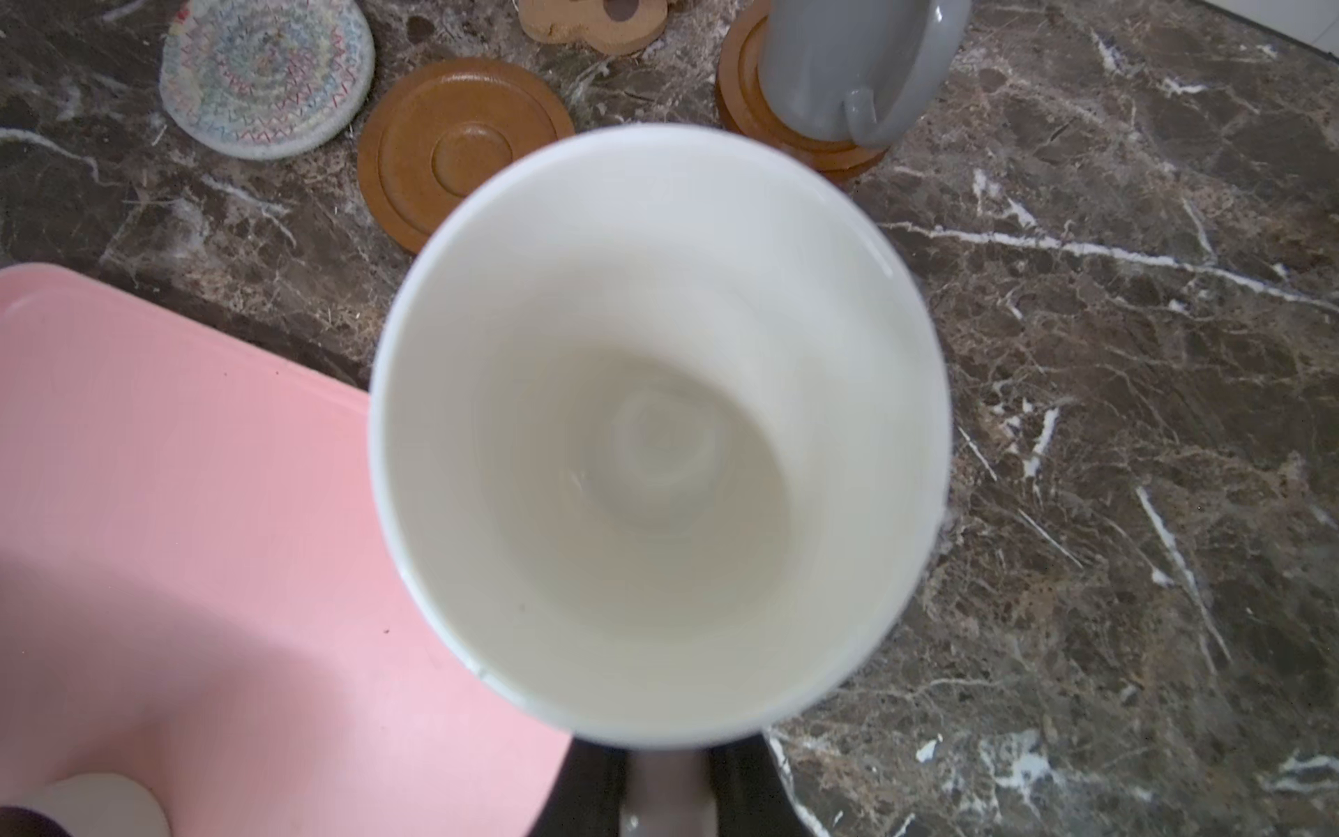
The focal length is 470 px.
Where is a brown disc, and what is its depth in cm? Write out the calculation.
Location: (467, 114)
Edges: (365, 199), (531, 74)
Size in the image = √((531 − 365)² + (199 − 74)²) = 208 px
Real size ≈ 10.4 cm
Depth = focal length × real size / size in the image = 470 × 10.4 / 208 = 23.5 cm
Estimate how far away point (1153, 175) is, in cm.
27.5
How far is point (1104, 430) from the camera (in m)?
0.245
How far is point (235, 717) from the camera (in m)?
0.197
